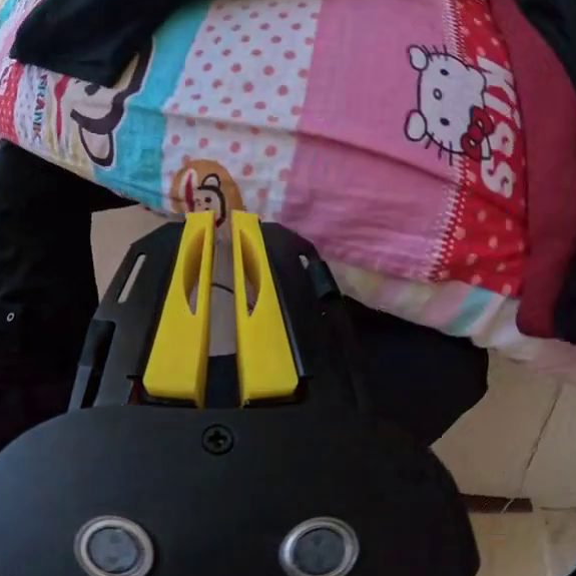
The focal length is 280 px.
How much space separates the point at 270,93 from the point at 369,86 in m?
0.069

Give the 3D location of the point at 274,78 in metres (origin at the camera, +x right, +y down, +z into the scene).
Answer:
(-0.002, -0.145, 0.162)

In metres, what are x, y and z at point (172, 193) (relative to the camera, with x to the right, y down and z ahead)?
(-0.096, -0.078, 0.211)

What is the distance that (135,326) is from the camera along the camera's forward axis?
0.224 feet

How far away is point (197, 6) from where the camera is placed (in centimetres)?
15.8

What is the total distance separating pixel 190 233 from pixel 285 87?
0.141 m

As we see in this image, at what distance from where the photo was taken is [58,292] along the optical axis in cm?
33.3

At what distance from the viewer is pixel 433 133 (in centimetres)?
15.7

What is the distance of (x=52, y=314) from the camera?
12.58 inches

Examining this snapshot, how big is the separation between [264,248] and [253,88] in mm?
145

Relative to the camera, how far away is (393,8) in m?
0.138

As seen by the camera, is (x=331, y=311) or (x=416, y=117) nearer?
(x=331, y=311)

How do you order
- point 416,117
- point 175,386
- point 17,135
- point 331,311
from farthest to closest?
point 17,135 → point 416,117 → point 331,311 → point 175,386

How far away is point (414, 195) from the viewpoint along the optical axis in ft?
0.553

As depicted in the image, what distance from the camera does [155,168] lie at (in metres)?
0.204

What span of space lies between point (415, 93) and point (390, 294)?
0.139 metres

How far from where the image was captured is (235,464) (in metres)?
0.048

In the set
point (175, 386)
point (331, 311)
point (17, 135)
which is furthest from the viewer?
point (17, 135)

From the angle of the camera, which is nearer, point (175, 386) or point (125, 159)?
point (175, 386)

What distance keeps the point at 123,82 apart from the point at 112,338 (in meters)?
0.253

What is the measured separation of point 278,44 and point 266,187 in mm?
112

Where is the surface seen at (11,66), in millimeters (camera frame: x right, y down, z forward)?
(-440, -344, 200)
